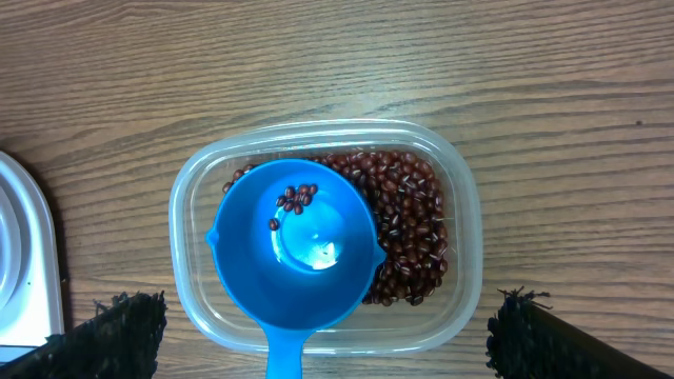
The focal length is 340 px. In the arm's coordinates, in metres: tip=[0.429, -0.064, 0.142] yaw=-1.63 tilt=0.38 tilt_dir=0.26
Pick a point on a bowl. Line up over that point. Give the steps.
Bowl: pixel (401, 327)
Going straight down, the gripper lands at: (357, 235)
Offset right in the picture ~ 0.025 m
Offset up in the picture ~ -0.049 m
Picture right, in the arm's axes = (cos(yaw), sin(yaw)) = (cos(-1.63), sin(-1.63)) = (-0.059, -0.998)
Picture up, in the arm's axes = (-sin(yaw), cos(yaw)) = (0.998, -0.059)
Move = offset right * picture right + offset up * picture up = 0.025 * (-0.059, -0.998) + (-0.049) * (0.998, -0.059) = (-0.050, -0.022) m
New position = tip + move = (0.429, -0.064) + (-0.050, -0.022) = (0.379, -0.086) m
Distance to move = sqrt((-0.050)**2 + (-0.022)**2) = 0.055 m
Lined up already (within 0.02 m)? 0.055 >= 0.02, so no
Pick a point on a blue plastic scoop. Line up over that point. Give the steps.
Blue plastic scoop: pixel (296, 270)
Going straight down, the gripper lands at: (357, 235)
Offset right in the picture ~ -0.041 m
Offset up in the picture ~ -0.026 m
Picture right, in the arm's axes = (cos(yaw), sin(yaw)) = (cos(-1.63), sin(-1.63)) = (-0.059, -0.998)
Picture up, in the arm's axes = (-sin(yaw), cos(yaw)) = (0.998, -0.059)
Move = offset right * picture right + offset up * picture up = -0.041 * (-0.059, -0.998) + (-0.026) * (0.998, -0.059) = (-0.024, 0.042) m
New position = tip + move = (0.429, -0.064) + (-0.024, 0.042) = (0.405, -0.022) m
Distance to move = sqrt((-0.024)**2 + 0.042**2) = 0.048 m
Lined up already (within 0.02 m)? 0.048 >= 0.02, so no
